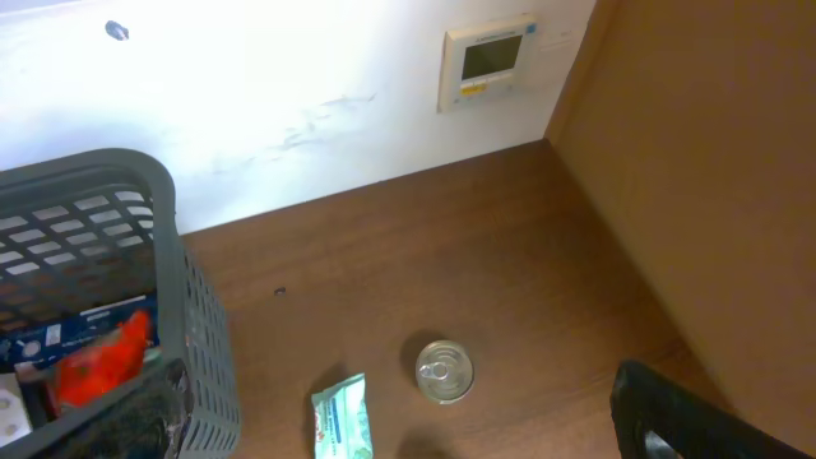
In the gripper's camera frame, the direction toward the pale green wipes pack is down.
Laterally, the pale green wipes pack lies away from the gripper tips by 3.0 in left.
Relative to the camera, the pale green wipes pack sits at a depth of 19.1 in.
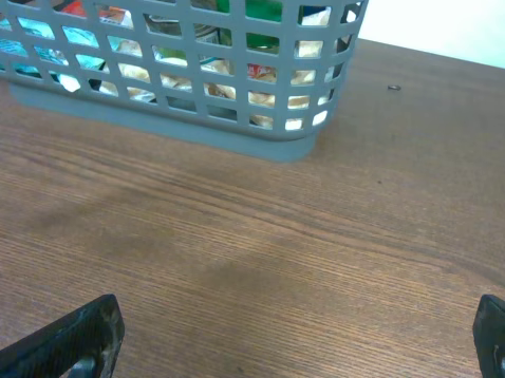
In the gripper's camera frame, the direction toward the basket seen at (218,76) is up.
Laterally, the basket lies away from the gripper tips by 2.6 in left.
Relative to the camera, the basket sits at a depth of 10.6 in.
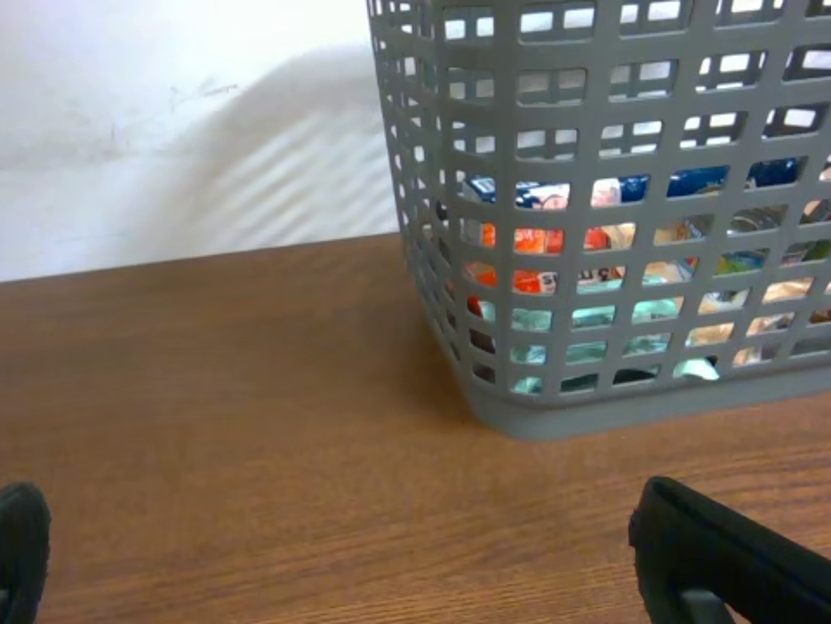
In the gripper's camera frame, the direction toward the basket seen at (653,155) is up.
Laterally, the basket lies away from the gripper tips by 4.9 in right.
Relative to the camera, the basket sits at a depth of 9.4 in.
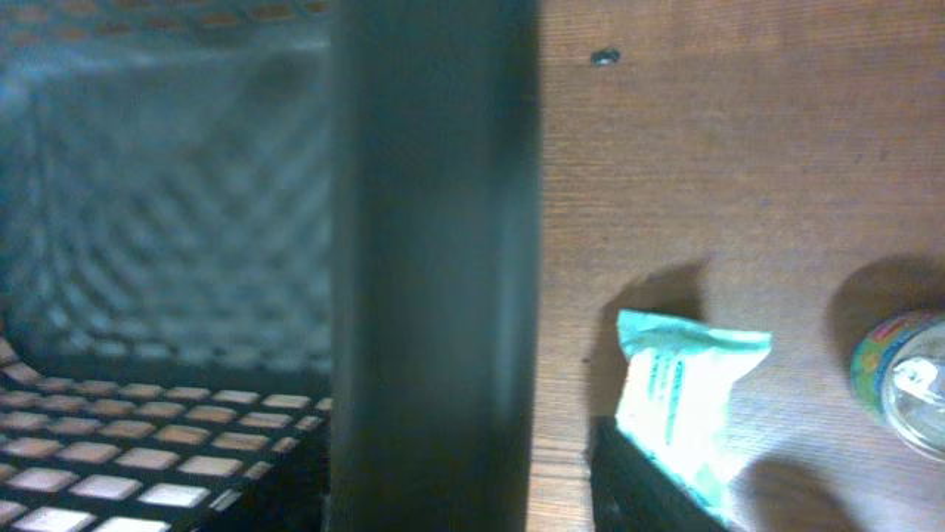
Laterally, the pale green wipes pack lies away from the gripper tips by 4.7 in right.
Relative to the camera, the can sits at a depth of 9.9 in.
